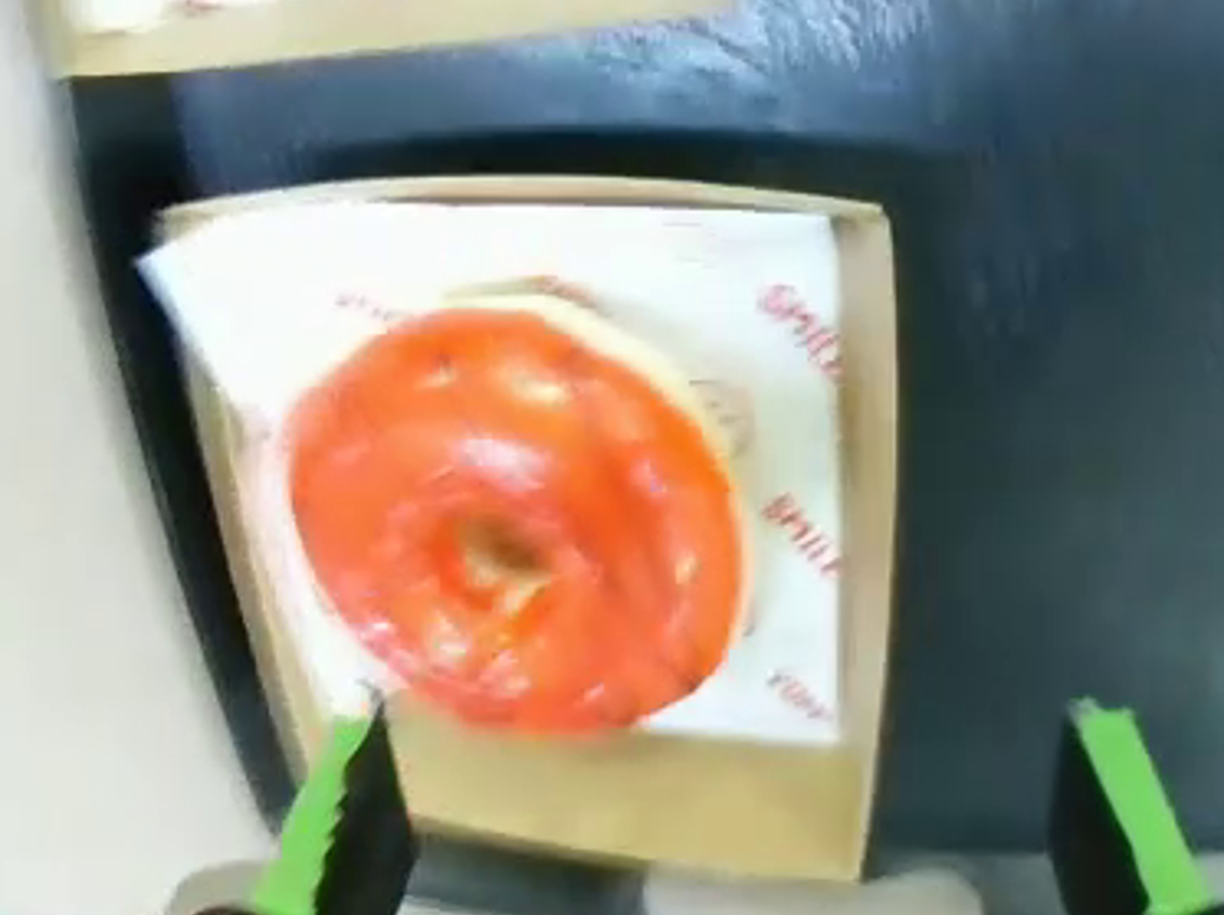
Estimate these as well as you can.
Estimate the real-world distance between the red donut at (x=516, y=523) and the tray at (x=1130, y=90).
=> Approximately 136 mm.
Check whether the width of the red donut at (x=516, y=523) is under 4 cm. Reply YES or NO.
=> NO.
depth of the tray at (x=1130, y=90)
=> That's 196 mm.
